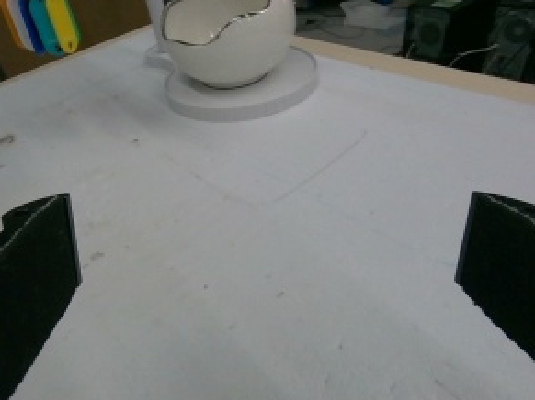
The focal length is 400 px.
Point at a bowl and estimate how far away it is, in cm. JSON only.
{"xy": [247, 50], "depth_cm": 36.1}
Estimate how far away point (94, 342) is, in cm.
22.0
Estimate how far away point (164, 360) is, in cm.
20.5
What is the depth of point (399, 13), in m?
2.396
